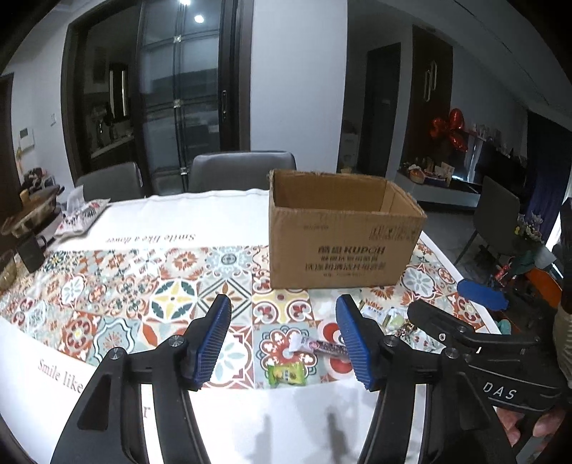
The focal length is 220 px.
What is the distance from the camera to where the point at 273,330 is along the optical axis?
293 millimetres

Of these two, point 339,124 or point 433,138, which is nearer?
point 339,124

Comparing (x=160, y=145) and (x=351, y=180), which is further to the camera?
(x=160, y=145)

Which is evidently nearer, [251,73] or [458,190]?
[251,73]

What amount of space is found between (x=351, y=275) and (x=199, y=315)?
0.807 ft

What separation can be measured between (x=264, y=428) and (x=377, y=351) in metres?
0.20

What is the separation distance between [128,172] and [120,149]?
1780mm

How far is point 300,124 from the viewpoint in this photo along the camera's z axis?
4.087ft

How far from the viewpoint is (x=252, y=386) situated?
224mm

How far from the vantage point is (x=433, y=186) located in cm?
196.4

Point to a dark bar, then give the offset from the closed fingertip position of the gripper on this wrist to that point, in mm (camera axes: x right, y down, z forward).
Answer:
(322,346), offset (50, 98, 124)

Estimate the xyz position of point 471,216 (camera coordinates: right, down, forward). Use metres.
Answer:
(2.723, -0.382, 2.304)

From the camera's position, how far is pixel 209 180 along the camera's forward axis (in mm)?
692

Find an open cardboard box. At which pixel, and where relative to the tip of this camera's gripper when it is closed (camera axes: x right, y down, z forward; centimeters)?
(343, 246), offset (8.4, -2.9, 16.9)

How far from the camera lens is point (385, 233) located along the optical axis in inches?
11.24

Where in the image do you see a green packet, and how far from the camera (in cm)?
[287,374], 22.9 cm

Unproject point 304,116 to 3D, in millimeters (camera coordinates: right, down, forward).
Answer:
(130, -792, 1217)

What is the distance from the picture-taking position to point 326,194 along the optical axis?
404mm

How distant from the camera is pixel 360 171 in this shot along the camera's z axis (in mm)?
3297

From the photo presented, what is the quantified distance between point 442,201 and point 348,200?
8.096 ft

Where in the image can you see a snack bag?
(84, 214)
